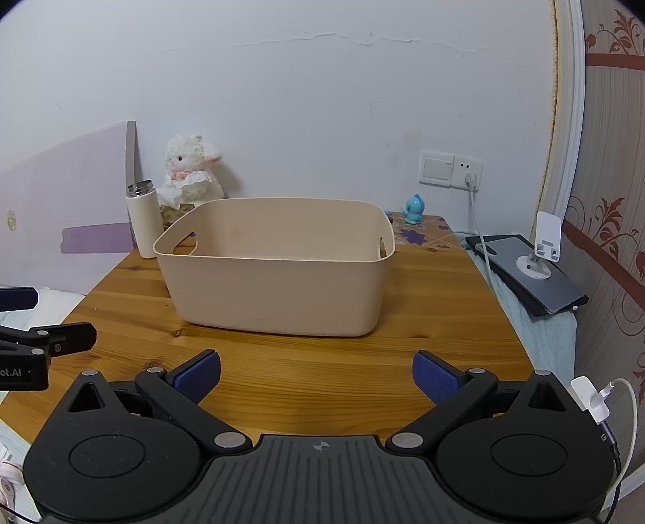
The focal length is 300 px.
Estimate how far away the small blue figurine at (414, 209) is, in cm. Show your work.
Actual size ≈ 6.5 cm
Edge pixels: (403, 219), (424, 202)
Size in the image = √((424 - 403)² + (219 - 202)²) = 27 px
Distance from the camera = focal length × actual size / size in the image = 300 × 6.5 / 27 = 72.2 cm
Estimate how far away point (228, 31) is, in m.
0.518
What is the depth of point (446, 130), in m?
0.639
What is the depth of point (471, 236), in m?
0.773
